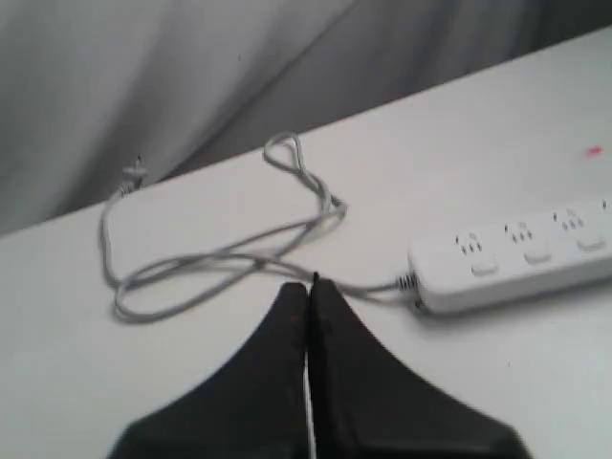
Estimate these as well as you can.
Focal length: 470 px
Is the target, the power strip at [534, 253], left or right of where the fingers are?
right
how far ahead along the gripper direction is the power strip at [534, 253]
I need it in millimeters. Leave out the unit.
219
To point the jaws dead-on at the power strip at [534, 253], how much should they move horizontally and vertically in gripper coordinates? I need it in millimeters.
right 170, then down 84
